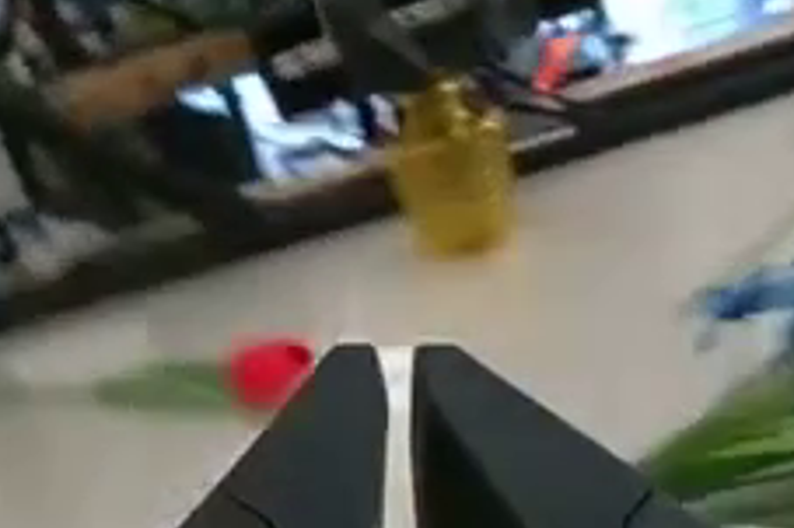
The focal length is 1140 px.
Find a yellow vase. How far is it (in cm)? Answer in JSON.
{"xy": [449, 166], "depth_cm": 62.8}
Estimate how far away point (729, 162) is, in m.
0.64
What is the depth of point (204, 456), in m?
0.50
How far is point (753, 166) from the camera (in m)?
0.63
